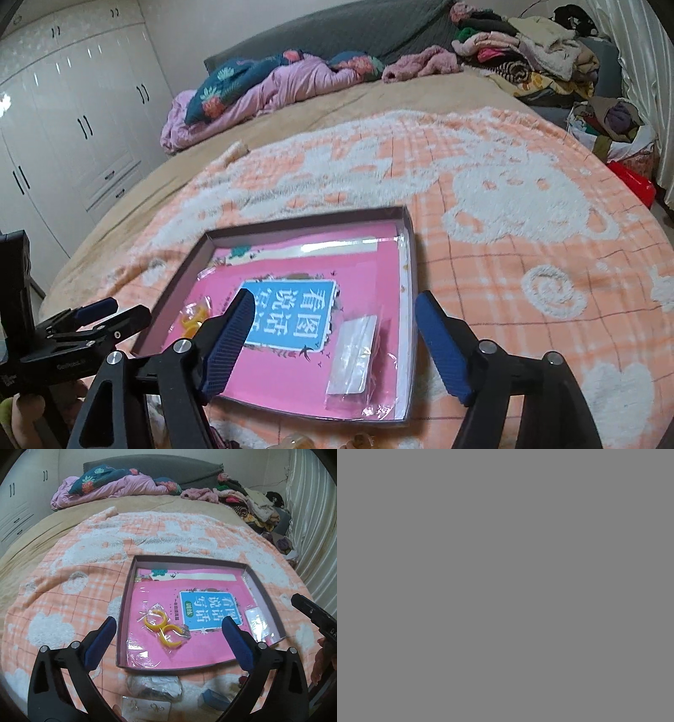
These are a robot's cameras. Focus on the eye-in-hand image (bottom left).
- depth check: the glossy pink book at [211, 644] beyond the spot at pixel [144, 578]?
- No.
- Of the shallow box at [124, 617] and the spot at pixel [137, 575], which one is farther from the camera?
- The spot at pixel [137, 575].
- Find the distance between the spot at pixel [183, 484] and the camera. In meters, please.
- 1.451m.
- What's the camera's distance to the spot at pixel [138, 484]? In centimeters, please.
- 100.6cm.
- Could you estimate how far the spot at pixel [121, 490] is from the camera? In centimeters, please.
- 101.7cm.
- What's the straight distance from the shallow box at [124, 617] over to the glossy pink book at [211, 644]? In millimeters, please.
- 148mm.
